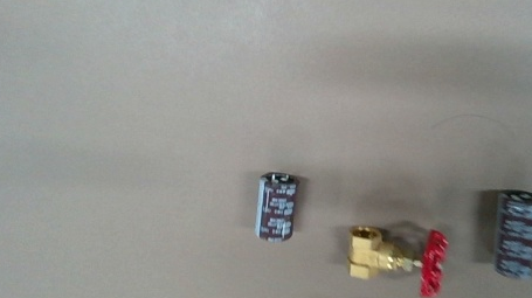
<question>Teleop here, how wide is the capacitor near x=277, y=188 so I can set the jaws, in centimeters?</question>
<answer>2.7 centimeters</answer>
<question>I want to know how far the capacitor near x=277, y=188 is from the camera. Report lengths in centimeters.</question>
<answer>33.6 centimeters</answer>
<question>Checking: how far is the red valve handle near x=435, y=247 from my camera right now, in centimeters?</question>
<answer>32.7 centimeters</answer>
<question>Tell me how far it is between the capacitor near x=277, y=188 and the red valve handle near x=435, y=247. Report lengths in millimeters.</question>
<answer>122 millimeters</answer>
